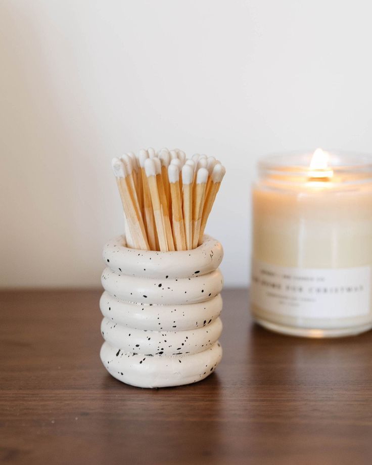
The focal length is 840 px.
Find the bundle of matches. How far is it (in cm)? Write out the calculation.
Position in the image: (166, 197)
Opposite edges: (142, 248), (185, 155)
Size in the image = sqrt((185 - 142)^2 + (248 - 155)^2) = 102 px
Actual size ≈ 4.3 cm
Distance from the camera = focal length * actual size / size in the image = 840 * 4.3 / 102 = 35.4 cm
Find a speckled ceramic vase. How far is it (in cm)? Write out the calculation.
Position in the image: (161, 314)
Opposite edges: (154, 387), (168, 252)
Size in the image = sqrt((168 - 154)^2 + (387 - 252)^2) = 136 px
Actual size ≈ 5.7 cm
Distance from the camera = focal length * actual size / size in the image = 840 * 5.7 / 136 = 35.2 cm
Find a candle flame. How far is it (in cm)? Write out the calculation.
Position in the image: (320, 165)
Opposite edges: (319, 148), (321, 179)
Size in the image = sqrt((321 - 319)^2 + (179 - 148)^2) = 31 px
Actual size ≈ 1.5 cm
Distance from the camera = focal length * actual size / size in the image = 840 * 1.5 / 31 = 40.6 cm
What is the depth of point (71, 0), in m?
0.466
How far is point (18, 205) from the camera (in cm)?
49.1
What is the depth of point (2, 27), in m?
0.467
